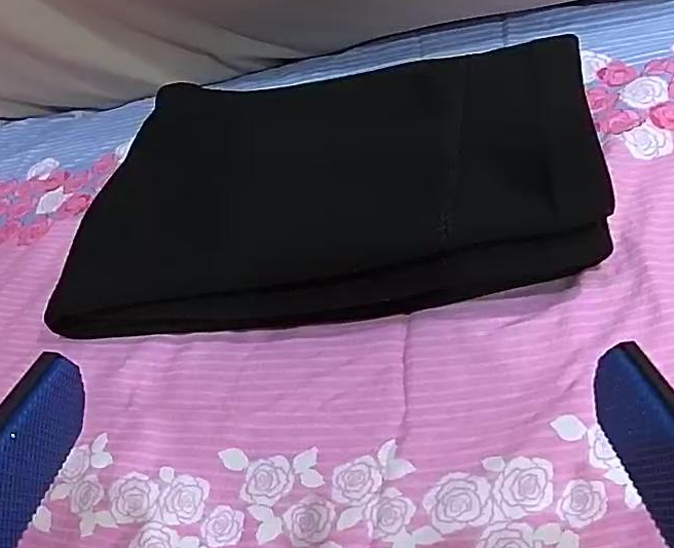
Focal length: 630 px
Question: Guess how far pixel (123, 316) is from the lens. Report lengths in cm. Just the number.
Answer: 30.6

Question: Estimate how far from the lens pixel (431, 90) is. Report lengths in cm. Just the number.
Answer: 35.3

Question: Give me the range from the camera to pixel (511, 457). Report lengths in cm. Just the number.
Answer: 19.7

Question: Estimate how far from the lens pixel (370, 307) is. Report lengths in cm. Just the number.
Answer: 27.0

Question: How far does pixel (652, 40) lie from the point of view of this shot, in cm? Just the number.
Answer: 35.9

